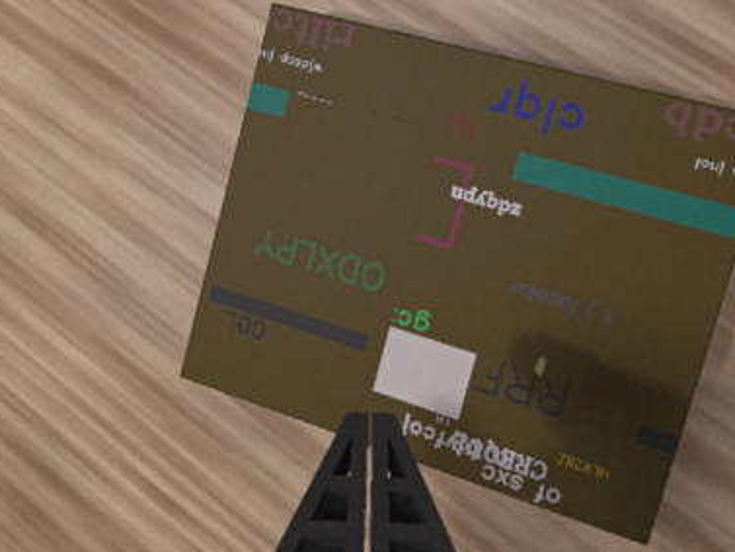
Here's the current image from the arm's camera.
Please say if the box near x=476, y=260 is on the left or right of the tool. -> right
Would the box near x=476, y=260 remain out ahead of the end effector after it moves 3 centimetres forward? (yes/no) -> Yes.
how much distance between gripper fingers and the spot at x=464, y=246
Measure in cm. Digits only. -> 7.1
